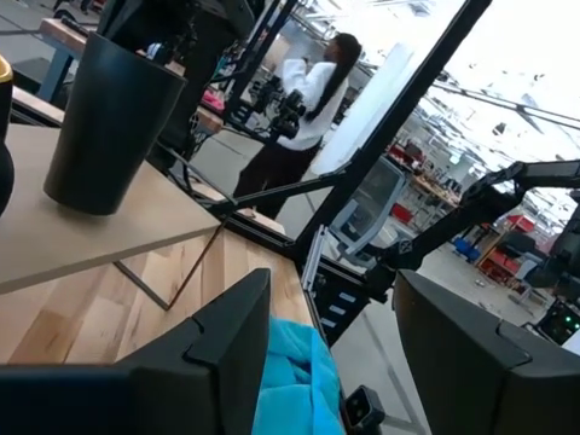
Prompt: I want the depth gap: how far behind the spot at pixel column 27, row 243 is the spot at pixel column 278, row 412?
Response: About 172 mm further away.

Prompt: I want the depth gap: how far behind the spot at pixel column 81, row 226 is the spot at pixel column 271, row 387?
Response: About 149 mm further away.

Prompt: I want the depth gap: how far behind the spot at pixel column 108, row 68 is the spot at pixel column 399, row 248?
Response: About 673 mm further away.

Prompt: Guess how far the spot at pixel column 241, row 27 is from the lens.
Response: About 355 mm.

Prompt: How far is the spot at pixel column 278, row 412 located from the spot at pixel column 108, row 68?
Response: Around 387 mm.

